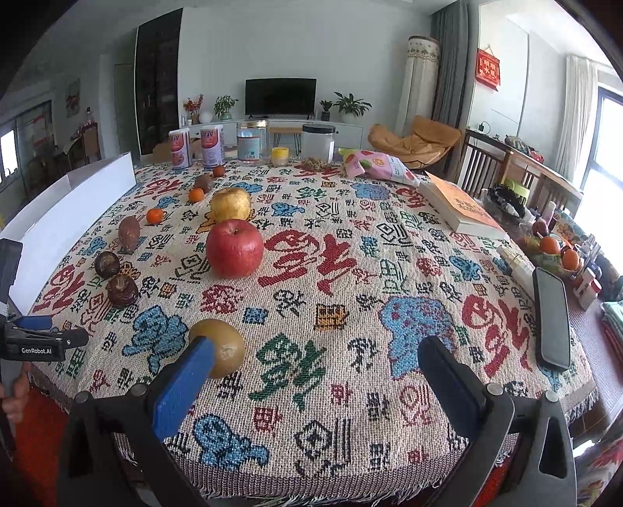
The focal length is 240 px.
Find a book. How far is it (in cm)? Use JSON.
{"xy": [459, 210], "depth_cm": 38.7}
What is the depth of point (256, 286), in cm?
25.6
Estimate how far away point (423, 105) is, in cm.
200.1
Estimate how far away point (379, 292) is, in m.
0.26
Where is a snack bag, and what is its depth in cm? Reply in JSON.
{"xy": [379, 166], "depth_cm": 52.6}
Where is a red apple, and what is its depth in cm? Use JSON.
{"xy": [234, 245], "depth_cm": 23.0}
